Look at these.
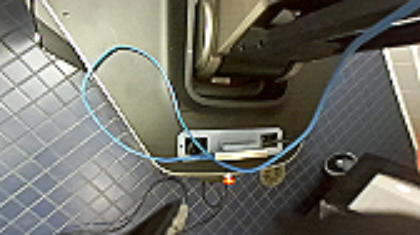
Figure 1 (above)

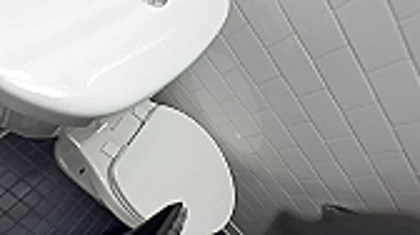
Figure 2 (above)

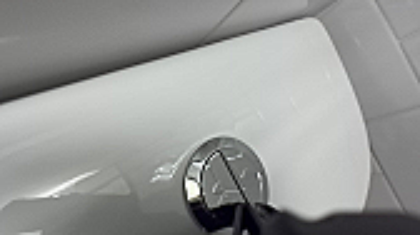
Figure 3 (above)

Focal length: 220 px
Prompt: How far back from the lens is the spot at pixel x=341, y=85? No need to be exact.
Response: It's roughly 0.28 metres from the lens.

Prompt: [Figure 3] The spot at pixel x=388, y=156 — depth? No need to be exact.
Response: Approximately 0.31 metres.

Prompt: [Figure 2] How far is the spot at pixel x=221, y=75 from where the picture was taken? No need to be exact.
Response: Close to 0.66 metres.

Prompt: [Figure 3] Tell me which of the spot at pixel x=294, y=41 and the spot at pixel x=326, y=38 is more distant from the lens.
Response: The spot at pixel x=326, y=38 is more distant.

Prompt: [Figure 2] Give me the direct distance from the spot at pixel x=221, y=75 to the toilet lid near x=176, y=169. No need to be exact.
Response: Looks like 0.31 metres.

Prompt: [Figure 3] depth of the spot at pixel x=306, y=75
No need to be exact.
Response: Maybe 0.26 metres.

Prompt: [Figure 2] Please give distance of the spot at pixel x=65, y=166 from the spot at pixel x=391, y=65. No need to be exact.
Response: Somewhere around 1.07 metres.

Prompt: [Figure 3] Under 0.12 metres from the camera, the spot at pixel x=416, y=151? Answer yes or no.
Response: no

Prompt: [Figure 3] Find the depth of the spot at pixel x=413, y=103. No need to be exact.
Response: I'd estimate 0.27 metres.

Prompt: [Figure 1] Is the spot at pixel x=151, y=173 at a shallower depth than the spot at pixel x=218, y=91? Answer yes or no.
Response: no

